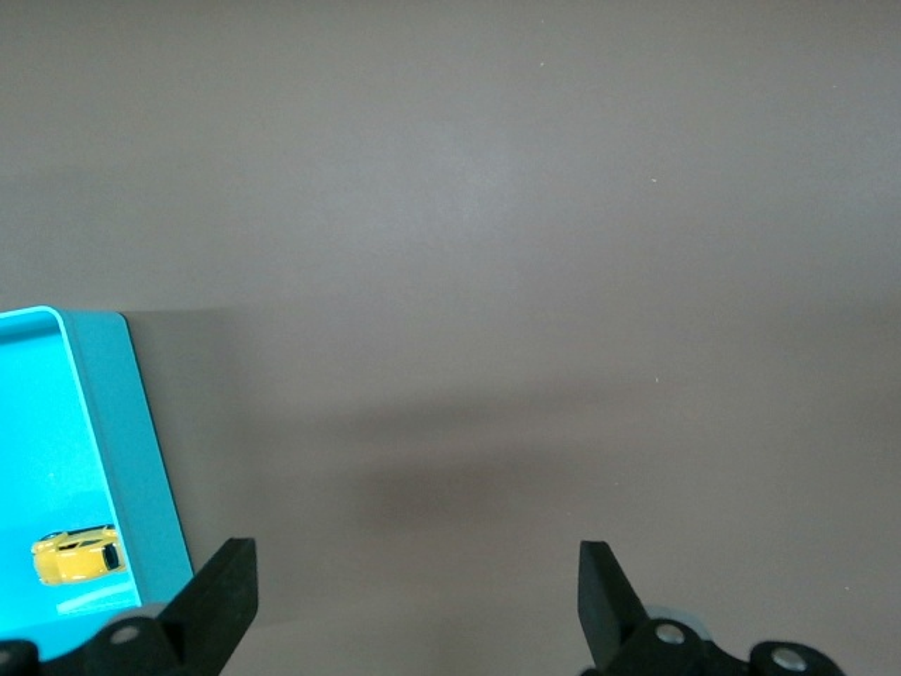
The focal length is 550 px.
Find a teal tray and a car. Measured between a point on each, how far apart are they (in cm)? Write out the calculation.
Teal tray: at (82, 464), depth ≈ 54.3 cm
Car: at (82, 555), depth ≈ 51.5 cm
Gap in the image plane ≈ 8.3 cm
Depth gap = 54.3 - 51.5 = 2.8 cm
Distance = √(gap in the image plane² + depth gap²) = √(8.3² + 2.8²) = 8.8 cm
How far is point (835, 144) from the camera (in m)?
0.524
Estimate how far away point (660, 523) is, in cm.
56.6
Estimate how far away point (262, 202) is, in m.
0.519
